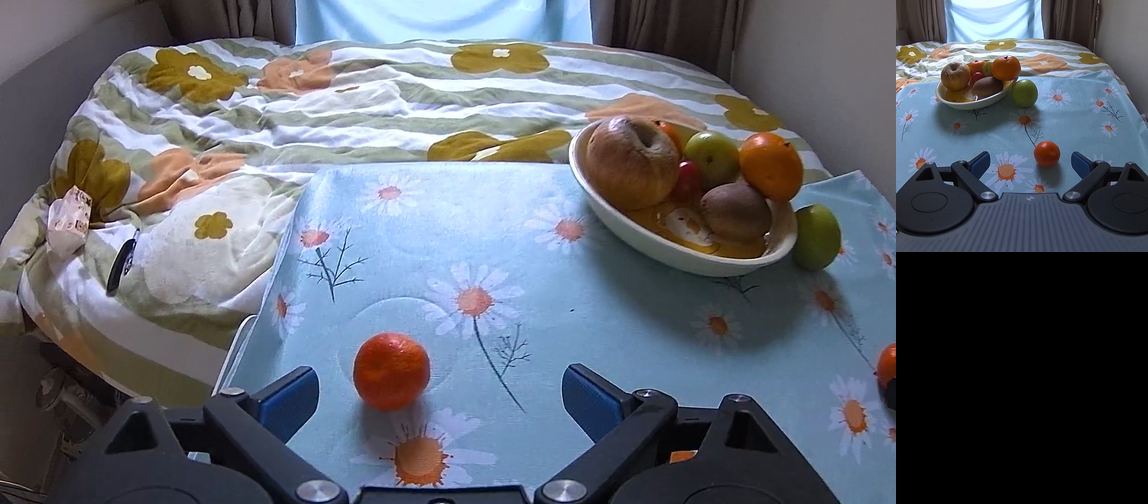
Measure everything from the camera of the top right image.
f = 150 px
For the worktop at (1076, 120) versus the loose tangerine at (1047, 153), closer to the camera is the loose tangerine.
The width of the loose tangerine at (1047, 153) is 0.036 m.
